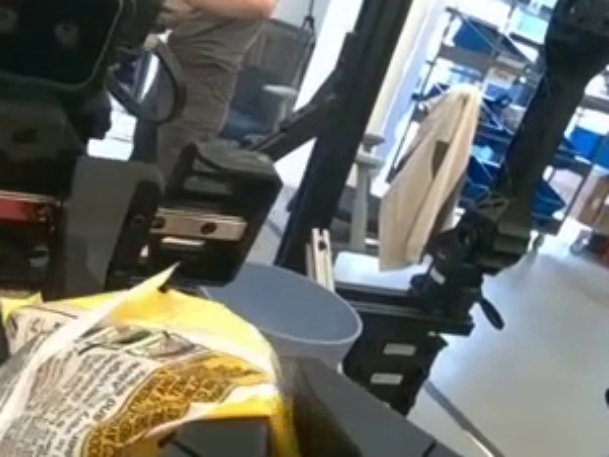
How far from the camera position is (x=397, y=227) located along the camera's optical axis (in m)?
2.56

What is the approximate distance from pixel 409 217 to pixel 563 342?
180.7cm

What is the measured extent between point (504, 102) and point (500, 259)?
4601mm

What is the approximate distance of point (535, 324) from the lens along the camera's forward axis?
3.99 m

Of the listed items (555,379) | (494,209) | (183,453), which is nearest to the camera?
(183,453)

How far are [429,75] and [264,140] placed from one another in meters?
4.57

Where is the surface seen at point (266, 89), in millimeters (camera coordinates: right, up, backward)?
(-230, 781, -3793)

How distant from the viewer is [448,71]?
5.03 meters

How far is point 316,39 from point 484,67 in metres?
1.49

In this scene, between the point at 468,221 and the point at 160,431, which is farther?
the point at 468,221

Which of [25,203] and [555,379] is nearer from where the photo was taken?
[25,203]

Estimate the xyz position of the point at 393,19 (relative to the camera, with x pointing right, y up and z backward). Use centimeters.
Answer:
(7.9, 19.2, -63.2)

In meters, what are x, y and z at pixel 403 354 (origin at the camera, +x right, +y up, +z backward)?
(0.119, -0.156, -0.815)

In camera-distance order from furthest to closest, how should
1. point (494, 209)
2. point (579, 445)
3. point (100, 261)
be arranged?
point (579, 445)
point (494, 209)
point (100, 261)

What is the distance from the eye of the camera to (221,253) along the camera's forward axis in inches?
9.93

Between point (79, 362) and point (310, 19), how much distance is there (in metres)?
4.41

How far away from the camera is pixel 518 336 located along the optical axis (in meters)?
3.66

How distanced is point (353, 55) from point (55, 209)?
0.47 metres

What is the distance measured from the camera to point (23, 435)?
0.09m

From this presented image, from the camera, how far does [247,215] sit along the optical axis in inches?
9.66

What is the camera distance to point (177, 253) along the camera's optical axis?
0.814ft

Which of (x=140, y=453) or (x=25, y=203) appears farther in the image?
(x=25, y=203)

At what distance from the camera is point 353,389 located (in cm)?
9.2
